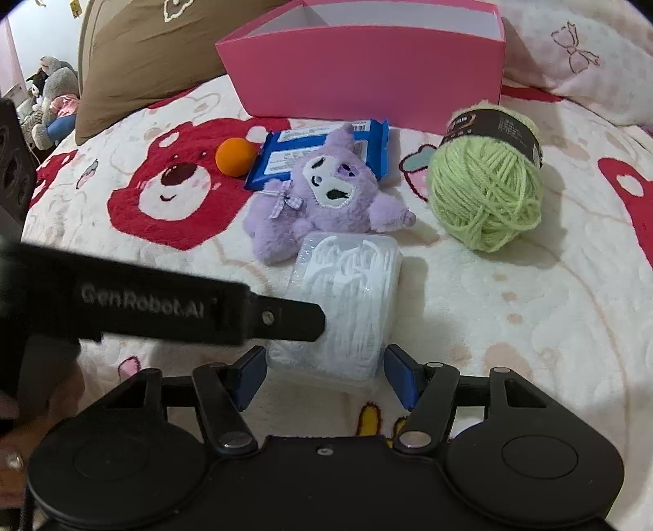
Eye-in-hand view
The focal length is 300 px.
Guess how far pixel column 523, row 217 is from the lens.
Approximately 13.7cm.
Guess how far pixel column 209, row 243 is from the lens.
Approximately 23.9cm.
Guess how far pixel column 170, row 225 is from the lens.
Approximately 25.9cm.
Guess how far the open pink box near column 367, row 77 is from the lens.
Approximately 22.5cm.
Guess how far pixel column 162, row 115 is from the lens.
Approximately 41.4cm.
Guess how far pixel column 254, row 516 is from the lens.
Approximately 3.8cm.
